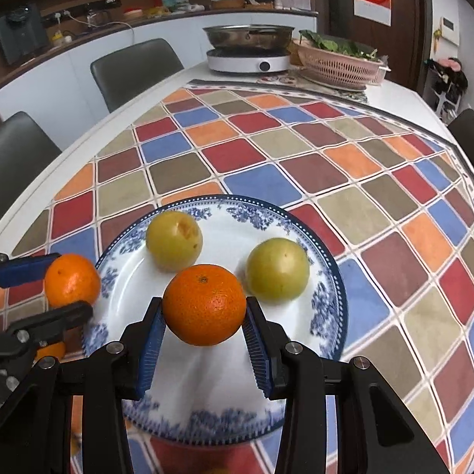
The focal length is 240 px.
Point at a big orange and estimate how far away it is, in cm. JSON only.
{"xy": [203, 301], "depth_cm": 10.1}
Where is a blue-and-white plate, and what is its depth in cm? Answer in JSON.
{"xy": [203, 397], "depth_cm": 13.8}
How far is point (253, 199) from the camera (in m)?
0.224
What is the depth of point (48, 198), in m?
0.311
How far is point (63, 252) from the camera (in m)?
0.243
